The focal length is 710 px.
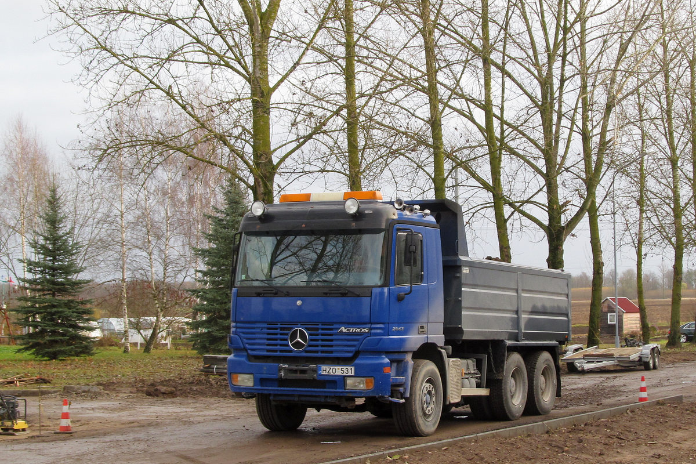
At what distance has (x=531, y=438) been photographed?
30.9ft

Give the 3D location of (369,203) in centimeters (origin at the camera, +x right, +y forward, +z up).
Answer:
(29, 955, 38)

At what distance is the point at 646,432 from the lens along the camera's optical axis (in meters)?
10.0

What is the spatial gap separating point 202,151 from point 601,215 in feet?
44.2

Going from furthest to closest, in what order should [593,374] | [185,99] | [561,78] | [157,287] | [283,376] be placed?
[157,287] → [593,374] → [561,78] → [185,99] → [283,376]

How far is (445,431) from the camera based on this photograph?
10531 mm

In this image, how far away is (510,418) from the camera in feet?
39.0

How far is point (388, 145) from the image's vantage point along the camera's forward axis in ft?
51.9

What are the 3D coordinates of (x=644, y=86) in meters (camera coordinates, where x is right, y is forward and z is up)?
(7.93, 19.12, 3.91)

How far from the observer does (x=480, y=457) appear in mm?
7965

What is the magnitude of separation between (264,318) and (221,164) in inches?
270

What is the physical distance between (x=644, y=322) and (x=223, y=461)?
3252cm

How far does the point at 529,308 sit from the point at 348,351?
16.3 ft

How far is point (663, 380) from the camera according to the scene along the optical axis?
1992 centimetres

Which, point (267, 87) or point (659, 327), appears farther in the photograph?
point (659, 327)

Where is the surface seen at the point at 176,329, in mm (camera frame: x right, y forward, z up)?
(-10613, 44219, -6016)

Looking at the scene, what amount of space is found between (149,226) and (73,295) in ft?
28.9

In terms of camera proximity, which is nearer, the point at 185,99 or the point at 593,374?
the point at 185,99

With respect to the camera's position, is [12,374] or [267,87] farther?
[12,374]

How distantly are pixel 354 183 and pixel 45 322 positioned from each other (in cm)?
1679

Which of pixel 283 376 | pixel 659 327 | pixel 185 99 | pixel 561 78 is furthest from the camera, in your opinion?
pixel 659 327

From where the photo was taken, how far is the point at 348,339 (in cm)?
883

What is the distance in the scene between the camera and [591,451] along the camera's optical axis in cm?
862
